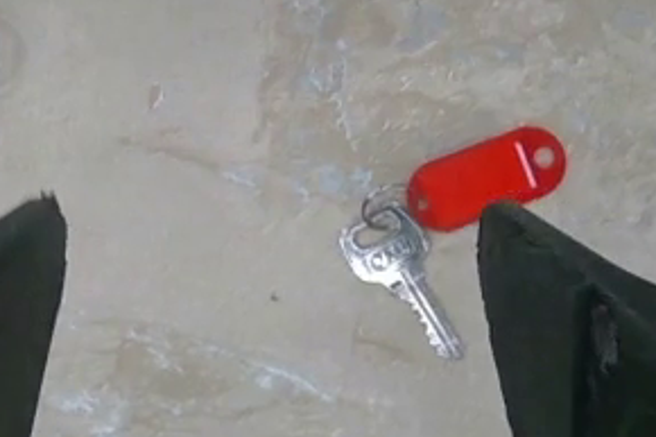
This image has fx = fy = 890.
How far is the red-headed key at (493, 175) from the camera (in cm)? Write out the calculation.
Actual size ≈ 4.8 cm
Edges: (411, 208), (563, 149)
Size in the image = √((563 - 411)² + (208 - 149)²) = 163 px
Depth = focal length · actual size / size in the image = 890 · 4.8 / 163 = 26.2 cm
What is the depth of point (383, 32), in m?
0.269
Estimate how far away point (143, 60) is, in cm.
27.7
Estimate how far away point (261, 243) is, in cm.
27.8
